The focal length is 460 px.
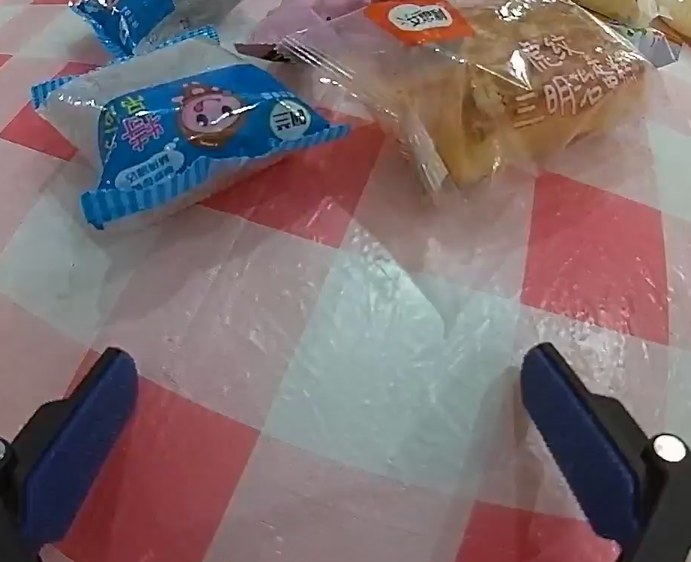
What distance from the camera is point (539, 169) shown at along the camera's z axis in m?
0.153

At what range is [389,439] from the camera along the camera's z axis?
0.363ft

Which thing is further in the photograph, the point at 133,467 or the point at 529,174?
the point at 529,174

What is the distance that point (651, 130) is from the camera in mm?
168

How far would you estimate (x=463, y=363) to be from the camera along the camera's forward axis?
0.120 metres

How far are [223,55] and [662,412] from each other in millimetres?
178

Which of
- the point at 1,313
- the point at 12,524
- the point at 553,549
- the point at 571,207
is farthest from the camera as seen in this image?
the point at 571,207

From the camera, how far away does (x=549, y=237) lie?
0.458ft

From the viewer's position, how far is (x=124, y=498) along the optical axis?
0.099 meters

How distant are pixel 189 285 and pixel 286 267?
0.094ft

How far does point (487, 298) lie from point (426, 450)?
0.154ft

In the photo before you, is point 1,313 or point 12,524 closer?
point 12,524

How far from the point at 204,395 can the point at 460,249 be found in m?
0.084

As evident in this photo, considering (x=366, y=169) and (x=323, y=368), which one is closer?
(x=323, y=368)

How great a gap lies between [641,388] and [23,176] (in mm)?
229

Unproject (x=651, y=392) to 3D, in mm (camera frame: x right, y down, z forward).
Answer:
(91, 36, 114)

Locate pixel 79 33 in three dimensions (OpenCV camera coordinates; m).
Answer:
(-0.148, -0.133, 0.198)

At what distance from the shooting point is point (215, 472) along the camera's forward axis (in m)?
0.105

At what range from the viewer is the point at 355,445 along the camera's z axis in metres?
0.110

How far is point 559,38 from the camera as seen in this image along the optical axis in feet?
0.402

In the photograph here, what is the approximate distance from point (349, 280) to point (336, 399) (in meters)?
0.034

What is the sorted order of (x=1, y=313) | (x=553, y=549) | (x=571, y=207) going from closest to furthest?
(x=553, y=549)
(x=1, y=313)
(x=571, y=207)

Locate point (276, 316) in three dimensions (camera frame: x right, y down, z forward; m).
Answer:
(-0.019, 0.010, 0.126)
